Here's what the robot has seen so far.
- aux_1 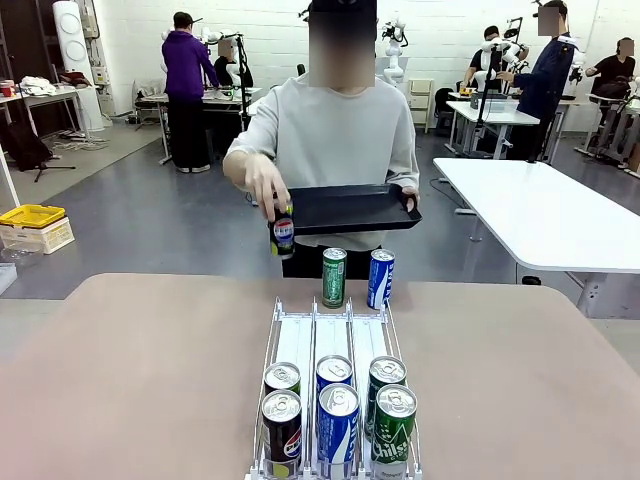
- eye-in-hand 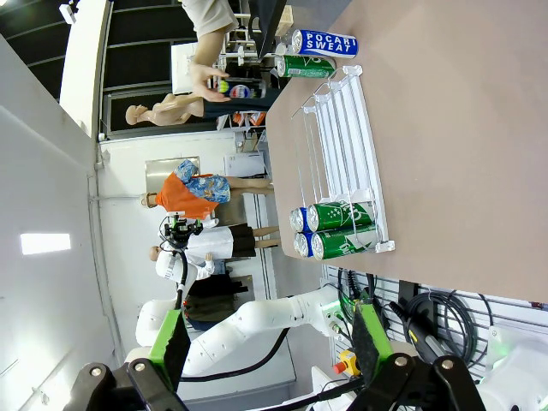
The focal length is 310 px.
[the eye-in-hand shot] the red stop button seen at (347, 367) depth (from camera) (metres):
1.0
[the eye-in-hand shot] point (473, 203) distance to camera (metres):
0.4
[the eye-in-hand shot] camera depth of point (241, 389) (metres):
4.7
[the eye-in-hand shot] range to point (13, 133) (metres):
1.9
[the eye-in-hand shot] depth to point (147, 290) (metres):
4.2
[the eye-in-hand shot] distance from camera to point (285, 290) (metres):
4.4
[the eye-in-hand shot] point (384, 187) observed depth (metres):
0.6
